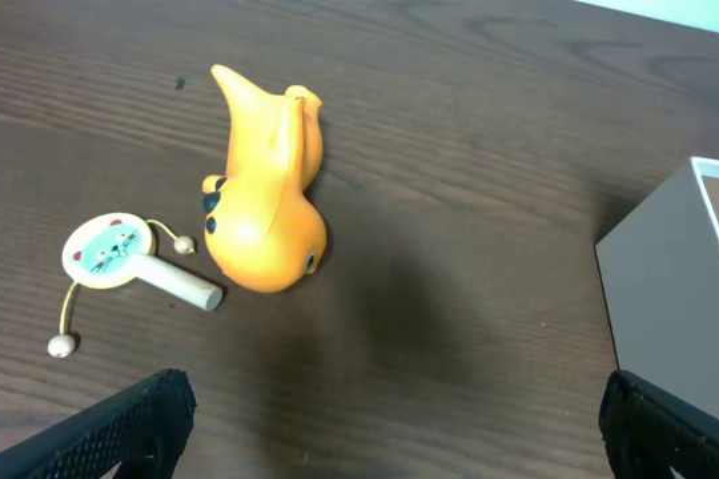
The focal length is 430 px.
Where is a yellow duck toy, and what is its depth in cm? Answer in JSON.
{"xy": [264, 232], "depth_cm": 22.3}
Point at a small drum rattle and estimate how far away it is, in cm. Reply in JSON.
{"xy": [111, 246], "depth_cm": 26.3}
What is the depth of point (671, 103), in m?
0.43
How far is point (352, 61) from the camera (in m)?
0.40
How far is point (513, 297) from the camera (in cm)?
29.5
